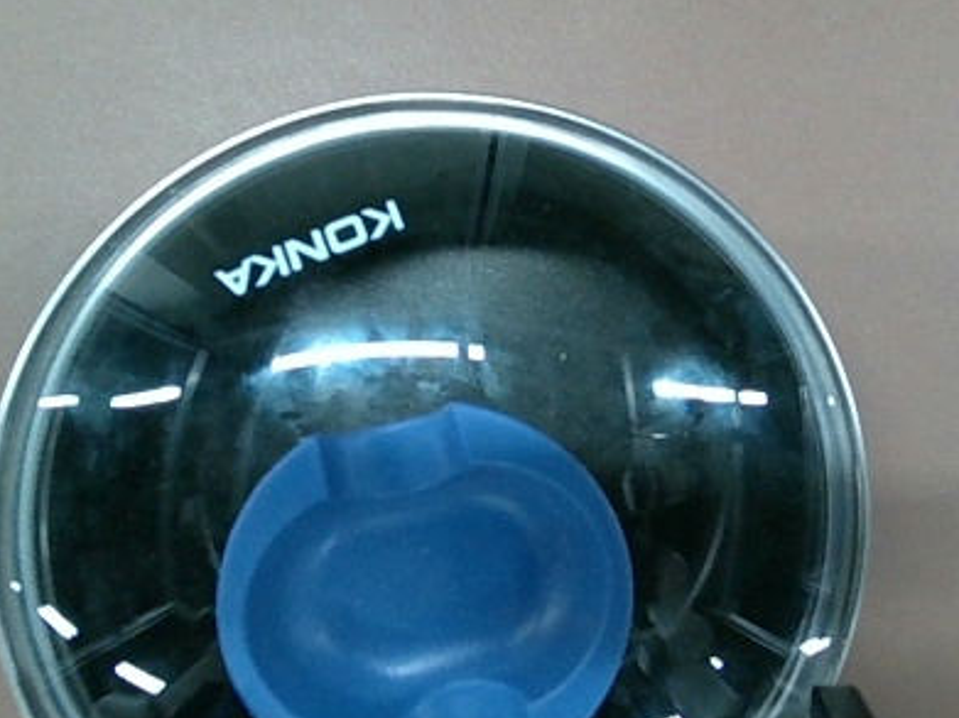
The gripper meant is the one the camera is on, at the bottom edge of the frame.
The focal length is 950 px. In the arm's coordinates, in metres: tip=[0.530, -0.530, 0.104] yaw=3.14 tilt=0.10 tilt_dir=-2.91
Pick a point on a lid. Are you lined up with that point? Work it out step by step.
Lid: pixel (484, 572)
Where the gripper would land: (534, 703)
Gap right in the image ≈ -0.008 m
Gap up in the image ≈ 0.026 m
Image right, in the arm's axes = (cos(yaw), sin(yaw)) = (cos(3.14), sin(3.14)) = (-1.000, 0.002)
Image up, in the arm's axes = (-sin(yaw), cos(yaw)) = (-0.002, -1.000)
Move = gap right · image right + gap up · image up = -0.008 · (-1.000, 0.002) + 0.026 · (-0.002, -1.000) = (0.008, -0.026) m
Target = tip + move = (0.530, -0.530) + (0.008, -0.026) = (0.538, -0.556) m
Distance to move = √(0.008² + (-0.026)²) = 0.027 m
Lined up (within 0.02 m)? 0.027 ≥ 0.02, so no
